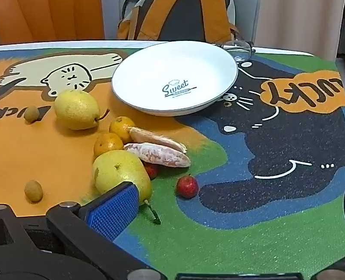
Prompt: Find the distance between the spot at x=291, y=60 and the camera.
Response: Around 0.577m

Prompt: How far is the red fruit seen at x=186, y=185 from the white plate seen at x=175, y=77?
Response: Around 0.248m

Prompt: Which is closer to the camera if you compare the white plate seen at x=175, y=77 and the red fruit seen at x=186, y=185?
Response: The red fruit

Prompt: From this vantage point, how far off is the spot at x=171, y=82?
Response: Around 0.557m

Prompt: From the camera, how far is the spot at x=22, y=214?
Response: Around 0.397m

Prompt: distance camera the spot at x=270, y=93
Response: Around 0.510m

Prompt: Find the depth of the spot at x=273, y=204.
Response: Around 0.362m

Prompt: Estimate the distance between the camera and the spot at x=269, y=188.
Response: Around 0.378m

